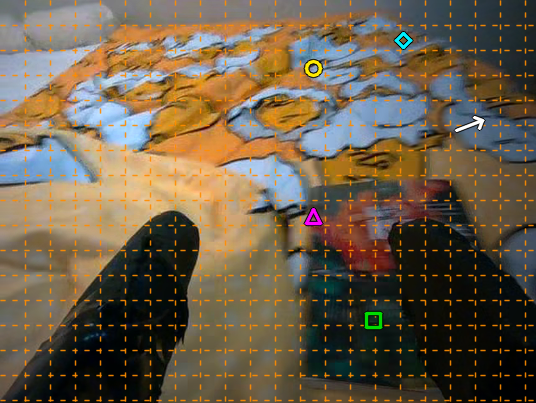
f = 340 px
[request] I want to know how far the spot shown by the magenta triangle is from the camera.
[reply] 325 mm
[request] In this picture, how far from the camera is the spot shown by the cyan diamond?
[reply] 788 mm
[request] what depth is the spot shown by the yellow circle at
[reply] 685 mm
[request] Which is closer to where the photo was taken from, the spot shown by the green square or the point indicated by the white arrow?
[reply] The spot shown by the green square
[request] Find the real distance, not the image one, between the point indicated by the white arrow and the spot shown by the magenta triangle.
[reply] 290 mm
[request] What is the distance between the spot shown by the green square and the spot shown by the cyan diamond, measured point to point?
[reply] 753 mm
